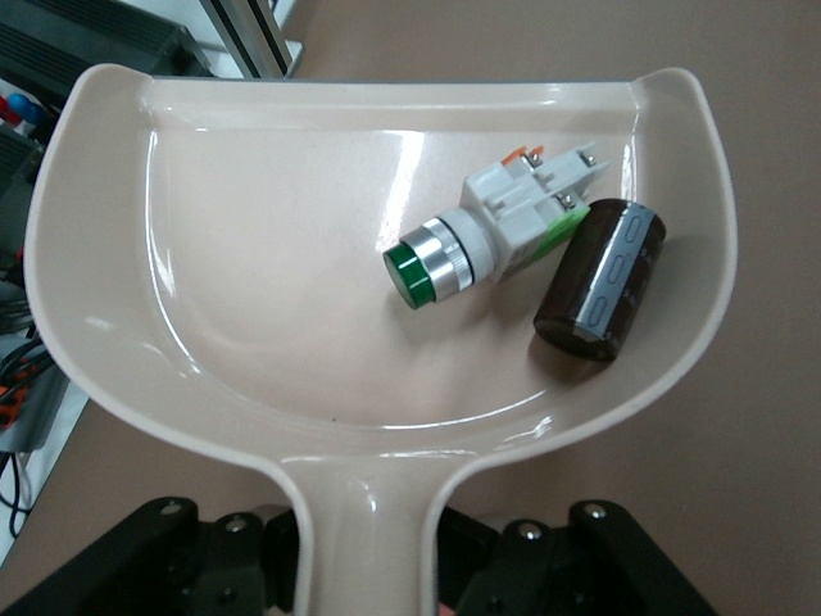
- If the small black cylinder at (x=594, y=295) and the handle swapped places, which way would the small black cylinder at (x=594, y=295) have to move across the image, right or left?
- left
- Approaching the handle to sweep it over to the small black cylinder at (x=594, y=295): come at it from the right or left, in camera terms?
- left
